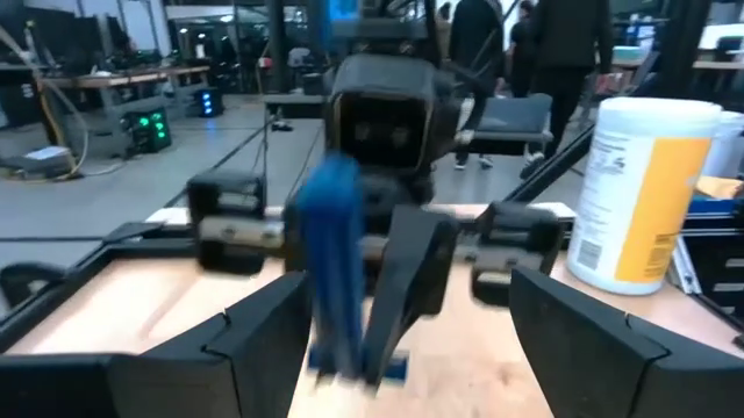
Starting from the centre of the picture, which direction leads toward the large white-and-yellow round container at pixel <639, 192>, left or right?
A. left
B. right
B
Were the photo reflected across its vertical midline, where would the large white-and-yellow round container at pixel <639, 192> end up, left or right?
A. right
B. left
B
